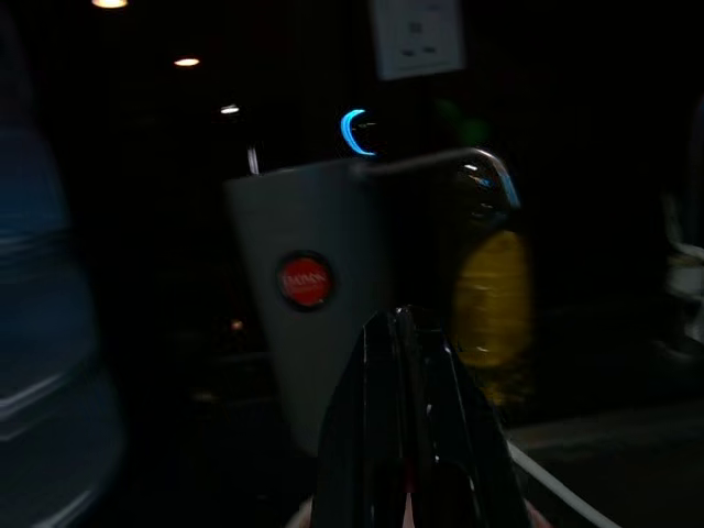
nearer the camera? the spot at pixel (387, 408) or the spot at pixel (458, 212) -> spot at pixel (387, 408)
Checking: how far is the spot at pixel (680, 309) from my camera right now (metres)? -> 0.432
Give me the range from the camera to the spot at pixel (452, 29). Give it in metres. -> 0.439
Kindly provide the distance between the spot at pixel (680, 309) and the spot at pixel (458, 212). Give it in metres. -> 0.246
